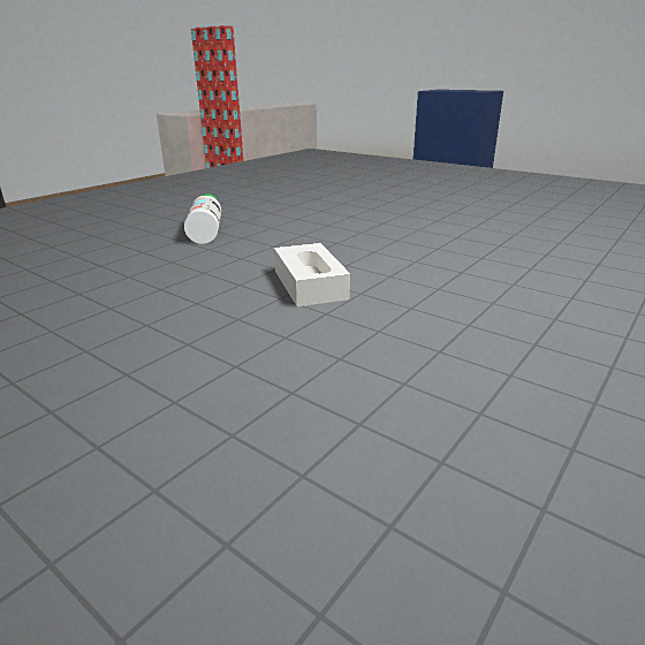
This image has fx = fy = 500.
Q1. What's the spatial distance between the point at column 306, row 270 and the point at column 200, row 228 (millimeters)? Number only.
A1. 223

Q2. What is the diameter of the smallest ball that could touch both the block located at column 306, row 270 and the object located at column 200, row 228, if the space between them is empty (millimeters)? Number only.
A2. 133

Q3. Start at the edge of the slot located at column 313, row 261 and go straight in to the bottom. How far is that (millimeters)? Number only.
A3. 17

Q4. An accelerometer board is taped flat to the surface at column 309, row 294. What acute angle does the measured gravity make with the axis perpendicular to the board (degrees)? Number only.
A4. 90

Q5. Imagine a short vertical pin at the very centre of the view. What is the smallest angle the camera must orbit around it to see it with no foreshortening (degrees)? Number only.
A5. 27

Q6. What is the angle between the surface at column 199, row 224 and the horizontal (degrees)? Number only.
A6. 90

